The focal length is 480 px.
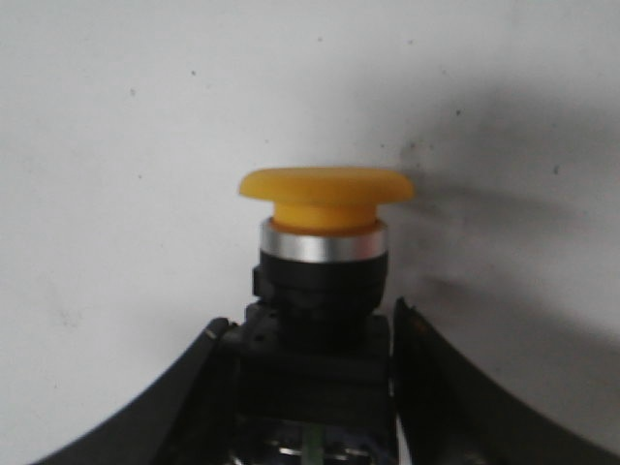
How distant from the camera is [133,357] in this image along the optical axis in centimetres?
17.0

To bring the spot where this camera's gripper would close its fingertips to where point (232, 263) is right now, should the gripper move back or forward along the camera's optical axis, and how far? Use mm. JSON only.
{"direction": "forward", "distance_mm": 37}

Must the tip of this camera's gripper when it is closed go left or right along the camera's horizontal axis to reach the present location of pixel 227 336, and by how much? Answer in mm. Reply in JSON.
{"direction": "left", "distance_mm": 20}

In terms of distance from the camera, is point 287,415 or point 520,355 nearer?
point 287,415

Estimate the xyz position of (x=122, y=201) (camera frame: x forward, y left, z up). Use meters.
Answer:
(0.160, 0.062, 0.007)

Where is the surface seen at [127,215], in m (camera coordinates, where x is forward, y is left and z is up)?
(0.161, 0.060, 0.002)

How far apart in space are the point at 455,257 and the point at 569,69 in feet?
0.18

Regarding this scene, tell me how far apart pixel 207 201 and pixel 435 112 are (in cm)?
7.4

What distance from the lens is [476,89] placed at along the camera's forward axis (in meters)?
0.13

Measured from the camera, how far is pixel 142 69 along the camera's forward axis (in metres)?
0.15

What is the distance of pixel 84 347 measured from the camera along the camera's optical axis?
17.5 cm

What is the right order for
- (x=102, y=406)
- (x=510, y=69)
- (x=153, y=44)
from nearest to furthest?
1. (x=510, y=69)
2. (x=153, y=44)
3. (x=102, y=406)

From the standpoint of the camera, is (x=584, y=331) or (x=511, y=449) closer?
(x=511, y=449)

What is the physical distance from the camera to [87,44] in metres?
0.15

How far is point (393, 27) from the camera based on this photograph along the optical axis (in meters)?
0.13

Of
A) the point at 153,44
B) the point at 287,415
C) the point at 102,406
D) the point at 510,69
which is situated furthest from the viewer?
the point at 102,406

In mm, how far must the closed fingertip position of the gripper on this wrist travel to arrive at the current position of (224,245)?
53

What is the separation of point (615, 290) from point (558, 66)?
6.0 centimetres

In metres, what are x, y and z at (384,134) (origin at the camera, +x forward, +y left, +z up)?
(0.135, -0.022, 0.025)

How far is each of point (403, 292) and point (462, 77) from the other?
0.202 ft

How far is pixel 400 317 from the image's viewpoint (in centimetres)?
10.9

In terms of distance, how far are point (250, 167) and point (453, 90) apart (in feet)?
0.20

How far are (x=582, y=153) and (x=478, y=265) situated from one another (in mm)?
39

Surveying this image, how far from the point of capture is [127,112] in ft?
0.51

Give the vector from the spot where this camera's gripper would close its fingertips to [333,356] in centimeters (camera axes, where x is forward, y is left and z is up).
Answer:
(-2.4, -0.2, 0.6)

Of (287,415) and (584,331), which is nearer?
(287,415)

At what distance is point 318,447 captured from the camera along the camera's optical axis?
97 mm
